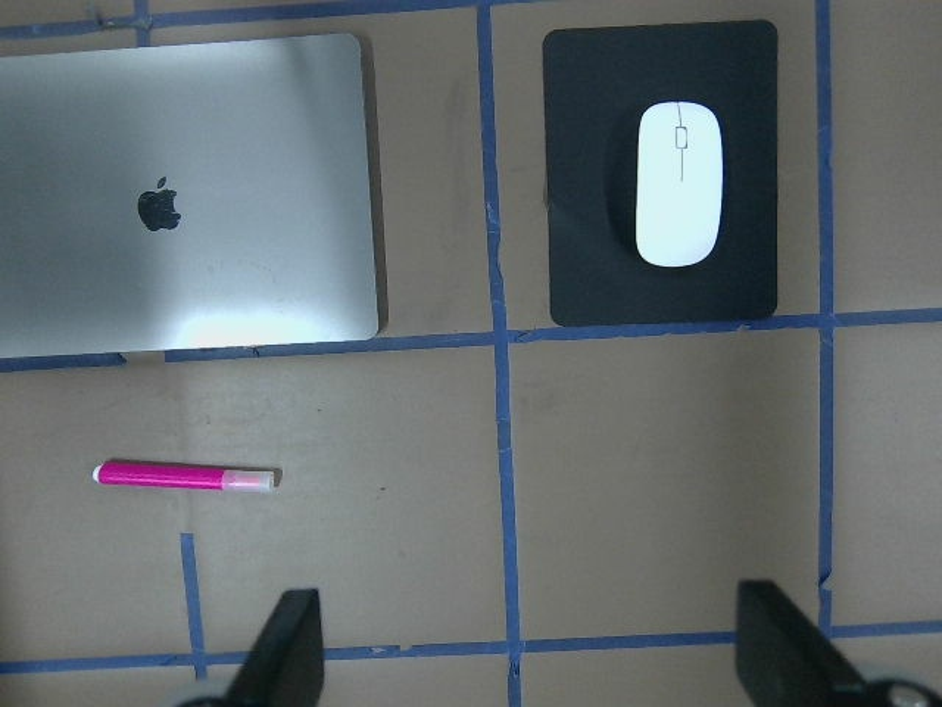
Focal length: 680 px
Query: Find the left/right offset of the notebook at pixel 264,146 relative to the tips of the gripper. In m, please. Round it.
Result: left by 0.16
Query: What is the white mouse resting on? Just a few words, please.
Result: A black mouse pad
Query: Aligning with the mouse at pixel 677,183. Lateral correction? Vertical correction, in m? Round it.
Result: right by 0.13; up by 0.14
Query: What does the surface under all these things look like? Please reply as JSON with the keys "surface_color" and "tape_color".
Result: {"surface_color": "brown", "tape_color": "blue"}
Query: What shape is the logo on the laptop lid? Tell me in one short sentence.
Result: It is shaped like an apple with a bite taken out and a leaf on top.
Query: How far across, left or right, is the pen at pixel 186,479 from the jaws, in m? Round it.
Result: left by 0.23
